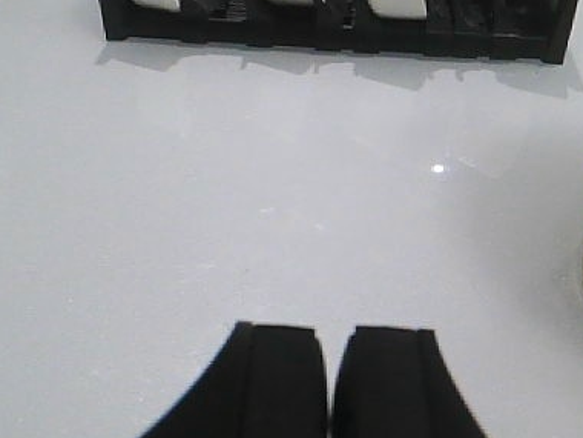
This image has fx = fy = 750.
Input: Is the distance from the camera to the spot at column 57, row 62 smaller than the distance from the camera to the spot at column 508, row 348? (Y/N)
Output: N.
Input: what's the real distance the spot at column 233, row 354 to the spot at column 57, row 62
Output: Roughly 0.590 m.
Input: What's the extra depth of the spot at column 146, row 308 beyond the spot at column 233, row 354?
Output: Roughly 0.325 m.
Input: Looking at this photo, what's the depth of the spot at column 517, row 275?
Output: Roughly 0.451 m.
